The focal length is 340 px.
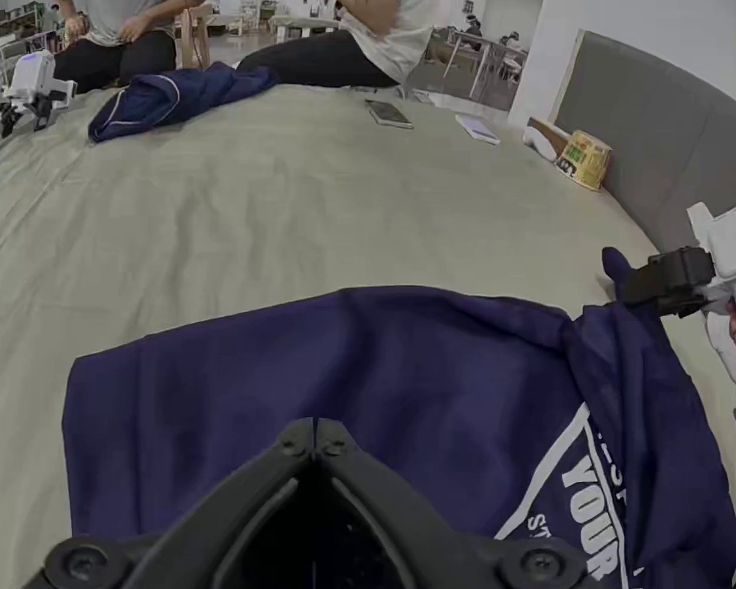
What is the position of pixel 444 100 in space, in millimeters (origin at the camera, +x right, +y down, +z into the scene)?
(792, -1838, 2855)

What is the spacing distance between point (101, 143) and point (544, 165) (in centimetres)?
88.3

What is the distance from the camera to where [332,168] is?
42.4 cm

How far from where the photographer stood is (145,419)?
0.516ft

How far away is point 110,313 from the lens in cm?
20.8

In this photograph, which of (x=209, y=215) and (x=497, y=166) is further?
(x=497, y=166)

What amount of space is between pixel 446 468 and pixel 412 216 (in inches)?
10.75

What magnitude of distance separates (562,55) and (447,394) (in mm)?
1329

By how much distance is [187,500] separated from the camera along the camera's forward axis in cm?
14.1

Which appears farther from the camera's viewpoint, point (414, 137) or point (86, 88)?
point (86, 88)

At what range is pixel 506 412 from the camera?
0.724 feet

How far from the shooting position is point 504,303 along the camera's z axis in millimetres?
280

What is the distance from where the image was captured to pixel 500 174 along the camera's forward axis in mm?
551

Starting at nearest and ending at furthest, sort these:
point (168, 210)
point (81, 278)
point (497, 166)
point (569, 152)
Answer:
point (81, 278) → point (168, 210) → point (497, 166) → point (569, 152)

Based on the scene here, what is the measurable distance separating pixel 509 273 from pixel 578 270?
0.430 feet

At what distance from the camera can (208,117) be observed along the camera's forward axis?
1.634 ft

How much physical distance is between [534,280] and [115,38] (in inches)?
53.72

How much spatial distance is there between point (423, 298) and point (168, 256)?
22.3 cm

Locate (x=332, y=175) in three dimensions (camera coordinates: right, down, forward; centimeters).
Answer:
(-4.3, -15.3, 41.1)

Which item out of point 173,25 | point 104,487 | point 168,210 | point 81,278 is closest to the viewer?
point 104,487

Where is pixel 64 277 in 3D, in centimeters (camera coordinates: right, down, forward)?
(-26.7, -1.3, 21.5)

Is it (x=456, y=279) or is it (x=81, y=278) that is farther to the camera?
(x=456, y=279)

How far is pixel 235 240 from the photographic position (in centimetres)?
29.1
